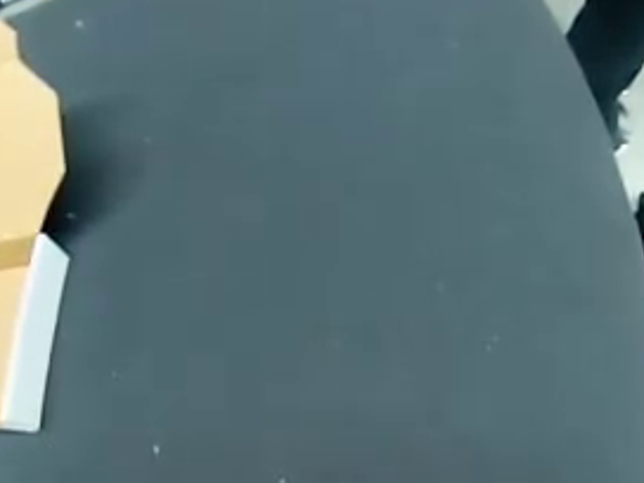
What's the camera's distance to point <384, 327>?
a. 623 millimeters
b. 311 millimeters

b.

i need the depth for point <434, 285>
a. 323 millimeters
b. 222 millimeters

a.

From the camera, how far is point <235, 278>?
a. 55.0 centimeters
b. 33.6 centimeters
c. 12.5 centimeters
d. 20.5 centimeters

b.

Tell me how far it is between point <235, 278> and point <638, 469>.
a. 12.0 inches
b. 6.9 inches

a.

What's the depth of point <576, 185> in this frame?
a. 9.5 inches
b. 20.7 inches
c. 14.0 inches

c.

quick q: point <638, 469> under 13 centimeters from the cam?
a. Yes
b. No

b.

